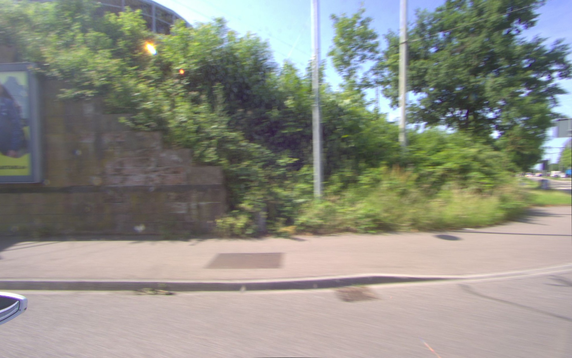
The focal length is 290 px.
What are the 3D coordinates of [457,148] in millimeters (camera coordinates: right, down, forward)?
(6818, -1364, 11632)

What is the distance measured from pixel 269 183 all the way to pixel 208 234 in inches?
92.9

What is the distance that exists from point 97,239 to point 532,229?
11.3m

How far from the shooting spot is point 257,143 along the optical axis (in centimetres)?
969

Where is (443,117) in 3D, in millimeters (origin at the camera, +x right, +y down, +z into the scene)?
(18095, -7363, 33615)

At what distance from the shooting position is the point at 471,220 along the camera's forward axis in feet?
27.1

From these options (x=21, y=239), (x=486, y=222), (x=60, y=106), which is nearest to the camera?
(x=21, y=239)

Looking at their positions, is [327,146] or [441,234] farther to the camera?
[327,146]

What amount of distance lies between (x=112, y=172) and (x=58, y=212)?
1.70m

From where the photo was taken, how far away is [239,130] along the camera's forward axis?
9592 millimetres

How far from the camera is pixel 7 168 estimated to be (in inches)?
284

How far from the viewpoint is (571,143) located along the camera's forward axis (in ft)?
44.7

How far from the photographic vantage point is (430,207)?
8.29m

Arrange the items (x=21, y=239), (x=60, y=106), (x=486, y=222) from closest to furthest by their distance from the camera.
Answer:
(x=21, y=239) → (x=60, y=106) → (x=486, y=222)

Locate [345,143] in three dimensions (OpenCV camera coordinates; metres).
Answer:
(1.98, -1.30, 9.75)

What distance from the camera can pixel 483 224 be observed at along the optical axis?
8.36 metres

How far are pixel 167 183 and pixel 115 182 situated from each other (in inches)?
53.7

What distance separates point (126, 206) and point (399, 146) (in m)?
10.2

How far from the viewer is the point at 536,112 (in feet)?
75.6

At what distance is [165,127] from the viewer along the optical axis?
7443mm

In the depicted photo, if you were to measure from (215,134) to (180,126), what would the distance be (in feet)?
3.26

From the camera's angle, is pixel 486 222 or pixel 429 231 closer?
pixel 429 231

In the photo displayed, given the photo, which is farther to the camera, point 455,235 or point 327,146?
point 327,146
